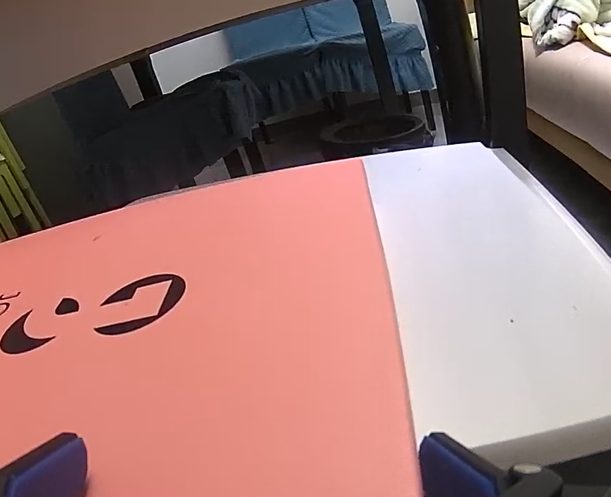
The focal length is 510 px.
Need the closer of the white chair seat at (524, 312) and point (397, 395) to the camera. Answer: point (397, 395)
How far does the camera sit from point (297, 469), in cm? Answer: 12.2 cm
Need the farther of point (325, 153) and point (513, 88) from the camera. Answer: point (325, 153)
